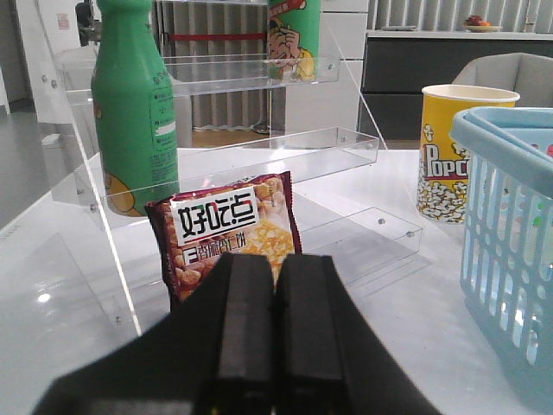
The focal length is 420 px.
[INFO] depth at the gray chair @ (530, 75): 1.631 m
